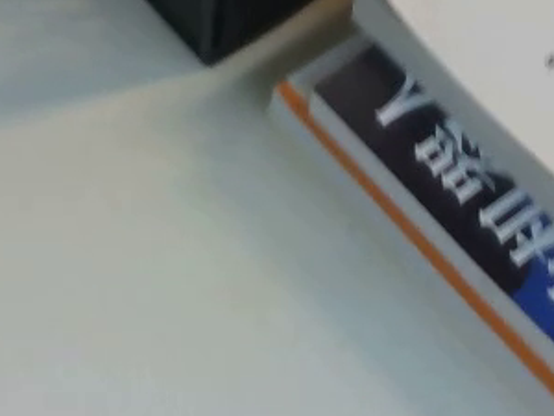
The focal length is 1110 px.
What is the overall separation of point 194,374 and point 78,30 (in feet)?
0.528

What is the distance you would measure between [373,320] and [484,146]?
7.6cm

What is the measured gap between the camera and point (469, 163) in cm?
41.6

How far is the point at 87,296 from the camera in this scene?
427 mm

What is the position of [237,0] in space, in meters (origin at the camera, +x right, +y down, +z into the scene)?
(-0.016, -0.081, 0.442)

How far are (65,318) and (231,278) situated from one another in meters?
0.067

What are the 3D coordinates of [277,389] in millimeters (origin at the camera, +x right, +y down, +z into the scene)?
(1, 68, 417)

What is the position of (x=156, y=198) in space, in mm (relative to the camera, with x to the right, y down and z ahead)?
(-48, -4, 446)

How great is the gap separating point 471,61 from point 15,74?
18.8 cm

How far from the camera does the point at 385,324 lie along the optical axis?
1.414 feet

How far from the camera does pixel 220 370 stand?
41.8 centimetres

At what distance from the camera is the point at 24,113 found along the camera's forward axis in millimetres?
459

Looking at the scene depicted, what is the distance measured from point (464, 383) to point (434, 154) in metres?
0.086

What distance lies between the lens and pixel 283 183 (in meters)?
0.452

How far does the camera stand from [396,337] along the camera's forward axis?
42.9 centimetres

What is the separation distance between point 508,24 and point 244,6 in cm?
10.2

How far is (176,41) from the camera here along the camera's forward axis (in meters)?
0.477

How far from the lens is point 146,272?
0.433 metres
